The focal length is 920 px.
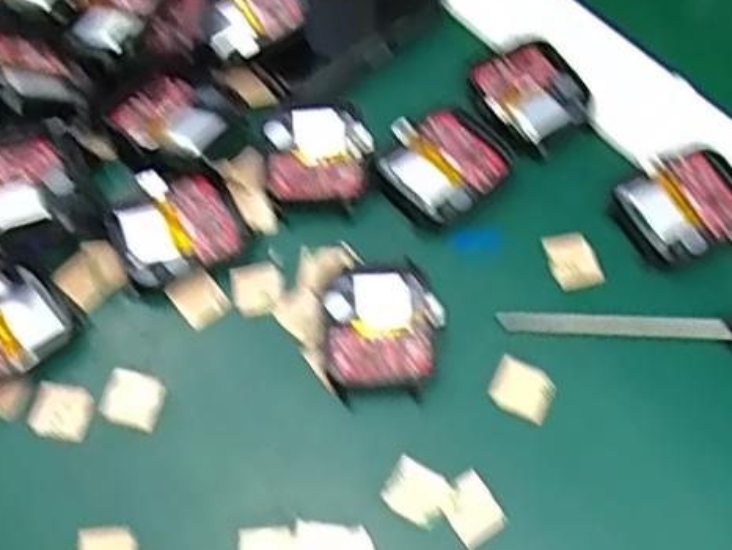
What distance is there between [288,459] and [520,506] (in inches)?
2.88

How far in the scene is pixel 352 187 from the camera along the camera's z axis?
0.328 metres

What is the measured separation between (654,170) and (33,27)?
0.226 metres

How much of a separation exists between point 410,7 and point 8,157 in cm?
16.2

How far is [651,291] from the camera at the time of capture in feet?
1.018

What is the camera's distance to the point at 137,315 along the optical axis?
31.3cm

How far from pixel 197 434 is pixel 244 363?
1.08 inches

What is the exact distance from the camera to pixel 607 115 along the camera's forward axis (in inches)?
13.28

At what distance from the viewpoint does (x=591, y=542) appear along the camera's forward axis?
27.5 cm

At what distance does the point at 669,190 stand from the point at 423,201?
0.285 ft

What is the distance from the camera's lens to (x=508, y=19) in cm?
35.2

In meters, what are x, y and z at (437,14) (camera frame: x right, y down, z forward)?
(0.028, -0.103, 0.364)

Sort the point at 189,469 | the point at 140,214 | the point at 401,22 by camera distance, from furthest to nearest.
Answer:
the point at 401,22, the point at 140,214, the point at 189,469

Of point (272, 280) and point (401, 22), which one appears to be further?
point (401, 22)

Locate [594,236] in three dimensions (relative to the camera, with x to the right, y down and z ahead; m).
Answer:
(0.081, -0.014, 0.323)

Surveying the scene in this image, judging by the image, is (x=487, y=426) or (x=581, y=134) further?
(x=581, y=134)

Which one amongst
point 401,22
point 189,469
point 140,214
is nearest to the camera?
point 189,469

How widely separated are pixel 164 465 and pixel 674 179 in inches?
7.79

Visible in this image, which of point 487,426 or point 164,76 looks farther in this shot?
point 164,76

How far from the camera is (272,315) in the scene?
311mm

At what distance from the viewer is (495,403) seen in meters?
0.295

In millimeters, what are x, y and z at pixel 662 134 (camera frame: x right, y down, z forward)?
(107, -51, 332)

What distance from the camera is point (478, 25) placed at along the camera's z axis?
35.4 centimetres
